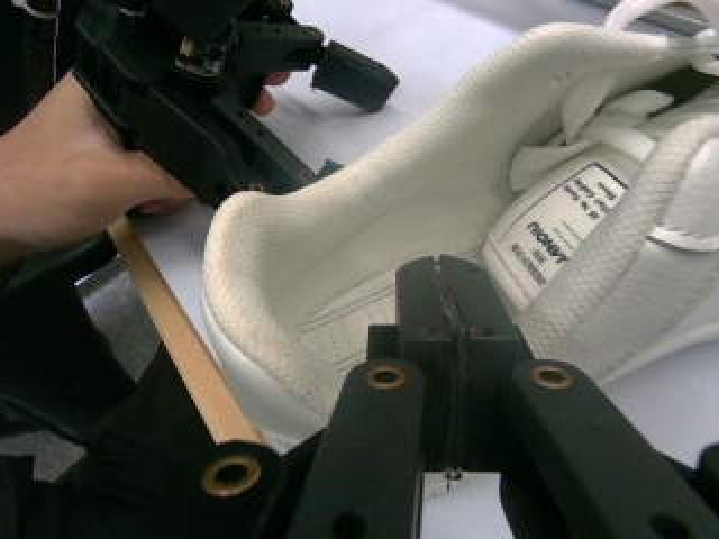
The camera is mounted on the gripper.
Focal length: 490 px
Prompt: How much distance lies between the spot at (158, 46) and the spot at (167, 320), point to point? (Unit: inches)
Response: 4.7 in

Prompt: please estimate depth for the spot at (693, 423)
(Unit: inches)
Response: 5.9 in

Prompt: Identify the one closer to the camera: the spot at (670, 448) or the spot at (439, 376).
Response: The spot at (439, 376)

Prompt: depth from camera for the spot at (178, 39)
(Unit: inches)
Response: 7.1 in

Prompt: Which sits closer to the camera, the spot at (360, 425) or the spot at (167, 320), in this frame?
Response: The spot at (360, 425)

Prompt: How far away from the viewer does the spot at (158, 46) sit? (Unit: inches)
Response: 7.0 in

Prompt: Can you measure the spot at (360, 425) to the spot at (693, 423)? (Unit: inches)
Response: 5.6 in

